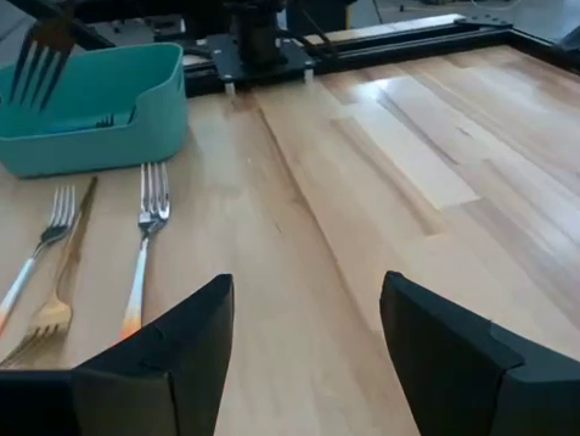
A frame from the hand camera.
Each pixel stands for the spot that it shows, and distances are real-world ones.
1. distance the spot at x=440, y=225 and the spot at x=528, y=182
10.0 cm
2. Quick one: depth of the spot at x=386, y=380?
21.1 cm
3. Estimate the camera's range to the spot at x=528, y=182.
33.7 cm
